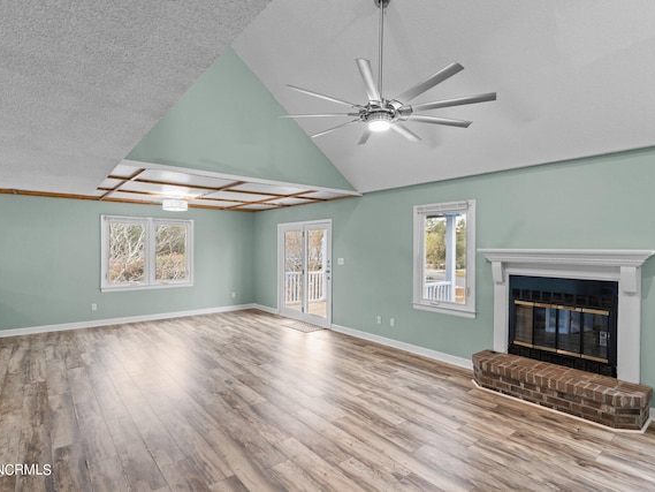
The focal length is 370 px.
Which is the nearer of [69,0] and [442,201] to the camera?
[69,0]

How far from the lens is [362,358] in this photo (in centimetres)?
495

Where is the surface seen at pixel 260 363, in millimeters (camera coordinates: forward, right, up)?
(4711, -858, -1503)

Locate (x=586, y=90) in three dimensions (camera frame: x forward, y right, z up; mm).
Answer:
(3108, 2129, 1280)

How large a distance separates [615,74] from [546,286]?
2.10 meters

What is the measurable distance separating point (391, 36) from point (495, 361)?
3.40 metres

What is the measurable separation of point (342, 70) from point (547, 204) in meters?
2.62

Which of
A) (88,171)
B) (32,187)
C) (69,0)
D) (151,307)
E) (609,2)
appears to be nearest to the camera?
(69,0)

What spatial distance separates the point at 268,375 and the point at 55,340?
3.80 meters

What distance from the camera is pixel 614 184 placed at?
3560 mm

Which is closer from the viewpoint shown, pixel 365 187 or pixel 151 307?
pixel 365 187

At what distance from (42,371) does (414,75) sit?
210 inches

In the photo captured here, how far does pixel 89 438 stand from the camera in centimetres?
285

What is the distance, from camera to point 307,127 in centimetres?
526

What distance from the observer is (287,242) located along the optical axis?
7926 mm

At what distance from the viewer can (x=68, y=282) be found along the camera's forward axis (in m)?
6.33

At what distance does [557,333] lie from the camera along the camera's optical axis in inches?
157

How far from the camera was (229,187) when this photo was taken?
5.33 metres

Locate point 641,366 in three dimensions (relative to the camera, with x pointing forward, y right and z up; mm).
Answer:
(3419, 2830, -1089)

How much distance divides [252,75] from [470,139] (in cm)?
291

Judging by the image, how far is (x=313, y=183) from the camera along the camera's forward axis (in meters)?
5.45

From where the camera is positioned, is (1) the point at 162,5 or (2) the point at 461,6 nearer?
(1) the point at 162,5

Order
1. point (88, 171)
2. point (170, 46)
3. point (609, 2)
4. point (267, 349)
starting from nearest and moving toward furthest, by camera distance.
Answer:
point (170, 46) < point (609, 2) < point (88, 171) < point (267, 349)
